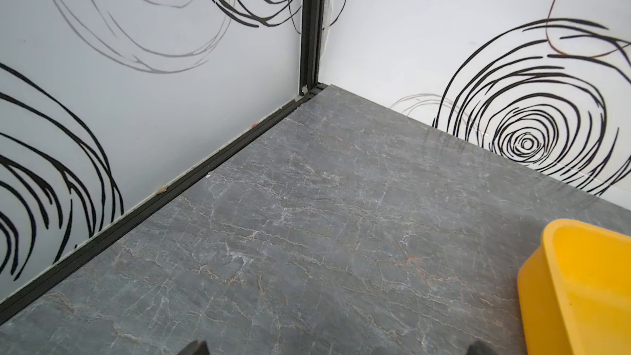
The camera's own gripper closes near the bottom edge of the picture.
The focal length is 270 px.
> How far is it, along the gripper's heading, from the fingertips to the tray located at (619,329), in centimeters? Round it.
12 cm
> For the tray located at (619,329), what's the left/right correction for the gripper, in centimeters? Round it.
right by 29 cm
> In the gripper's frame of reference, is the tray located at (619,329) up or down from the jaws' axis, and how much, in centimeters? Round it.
down by 15 cm
